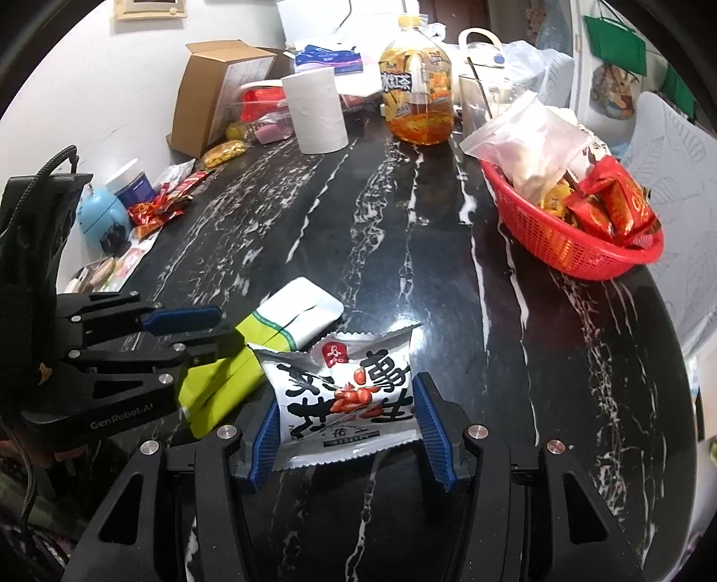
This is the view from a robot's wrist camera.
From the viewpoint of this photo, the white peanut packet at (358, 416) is 3.9in away.
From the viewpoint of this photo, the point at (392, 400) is 3.9in away.
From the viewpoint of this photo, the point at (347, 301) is 7.4in away.
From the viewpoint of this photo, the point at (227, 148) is 16.7in away.
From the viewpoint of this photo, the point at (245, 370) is 6.1in away.
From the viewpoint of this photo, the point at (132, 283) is 10.2in away.
